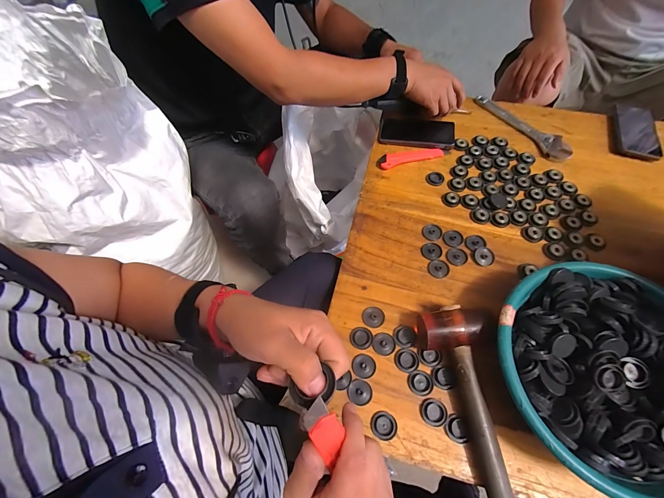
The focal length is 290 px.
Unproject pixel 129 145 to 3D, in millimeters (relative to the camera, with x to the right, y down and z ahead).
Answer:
(-387, -197, 560)

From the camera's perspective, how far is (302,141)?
2.381 ft

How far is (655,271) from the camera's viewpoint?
489 mm

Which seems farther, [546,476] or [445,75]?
[445,75]

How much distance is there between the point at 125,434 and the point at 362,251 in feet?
1.309

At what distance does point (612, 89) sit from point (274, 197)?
105.3 cm

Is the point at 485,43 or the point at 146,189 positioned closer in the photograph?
the point at 146,189

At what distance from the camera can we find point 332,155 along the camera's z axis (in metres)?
1.020

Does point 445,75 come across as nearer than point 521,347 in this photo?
No

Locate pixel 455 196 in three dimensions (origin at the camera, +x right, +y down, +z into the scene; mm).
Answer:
(241, -102, 570)

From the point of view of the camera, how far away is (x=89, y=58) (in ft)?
1.836

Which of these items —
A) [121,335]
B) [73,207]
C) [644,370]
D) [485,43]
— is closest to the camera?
[121,335]

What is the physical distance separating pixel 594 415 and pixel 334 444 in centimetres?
33.2

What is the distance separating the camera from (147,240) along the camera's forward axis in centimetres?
63.1

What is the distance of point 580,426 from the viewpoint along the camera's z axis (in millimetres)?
338

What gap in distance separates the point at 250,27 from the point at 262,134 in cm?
38.3

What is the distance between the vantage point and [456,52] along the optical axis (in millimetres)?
1640

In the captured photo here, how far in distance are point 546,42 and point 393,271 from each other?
679 millimetres

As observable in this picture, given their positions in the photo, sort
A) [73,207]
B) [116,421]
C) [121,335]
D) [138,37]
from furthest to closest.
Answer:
1. [138,37]
2. [73,207]
3. [121,335]
4. [116,421]

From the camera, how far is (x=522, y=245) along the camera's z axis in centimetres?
52.3

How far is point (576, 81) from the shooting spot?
0.839 m

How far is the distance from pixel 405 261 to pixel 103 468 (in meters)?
0.444

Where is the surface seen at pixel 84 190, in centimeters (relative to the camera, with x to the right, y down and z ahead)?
(-40.2, -9.5, 47.6)
